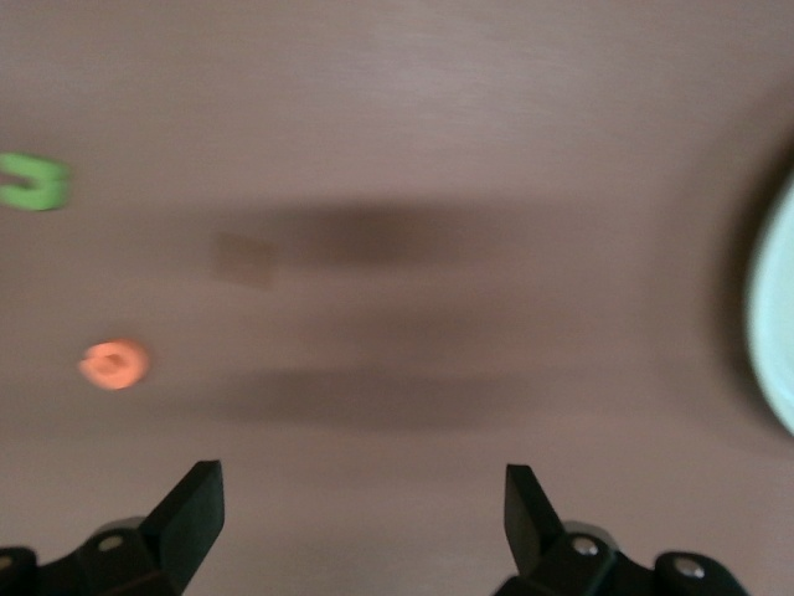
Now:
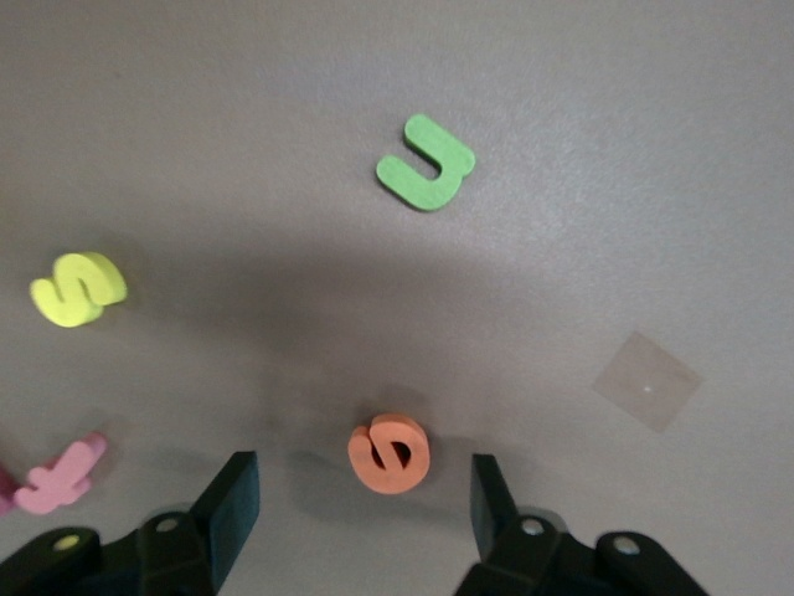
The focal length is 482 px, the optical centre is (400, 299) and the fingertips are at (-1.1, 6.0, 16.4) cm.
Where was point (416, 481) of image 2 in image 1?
[133, 374]
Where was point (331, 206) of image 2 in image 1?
out of view
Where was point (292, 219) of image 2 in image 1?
out of view
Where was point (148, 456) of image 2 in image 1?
out of view
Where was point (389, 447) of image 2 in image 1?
[106, 360]
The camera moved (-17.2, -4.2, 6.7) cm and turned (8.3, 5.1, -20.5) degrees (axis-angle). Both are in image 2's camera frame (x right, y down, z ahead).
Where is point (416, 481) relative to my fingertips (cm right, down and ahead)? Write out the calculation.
In image 1: (133, 374)
Lens distortion: small
Corrected for the turn = (133, 374) rotated by (-8.3, -5.1, 20.5) degrees = (45, 337)
Shift in x = 45 - 416 = -371 px
Pixels from centre = 45 - 400 = -355 px
Depth = (focal length · move right - pixels from centre · move ahead) / shift = (482 · (-17.2) - (-355) · 6.7) / (-371) = (-8290.4 - (-2378.5)) / (-371) = -5911.9 / (-371) = 15.9 cm
Right of the camera = (x - centre x) · depth / focal length = (416 - 400) · 15.9 / 482 = 0.5 cm
Down from the camera = (y - centre y) · depth / focal length = (481 - 299) · 15.9 / 482 = 6.0 cm
Offset = (right, down, depth) - fingertips = (0.5, 6.0, 15.9) - (-1.1, 6.0, 16.4) = (1.6, 0.0, -0.5) cm
Is that point where the fingertips would close? yes
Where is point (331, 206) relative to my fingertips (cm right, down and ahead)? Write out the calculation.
In image 1: out of view, so can't triangulate
Depth ≈ 15.3 cm
Right of the camera = (x - centre x) · depth / focal length = (331 - 400) · 15.3 / 482 = -2.2 cm
Down from the camera = (y - centre y) · depth / focal length = (206 - 299) · 15.3 / 482 = -3.0 cm
Offset = (right, down, depth) - fingertips = (-2.2, -3.0, 15.3) - (-1.1, 6.0, 16.4) = (-1.1, -9.0, -1.1) cm
Is that point where the fingertips would close? no
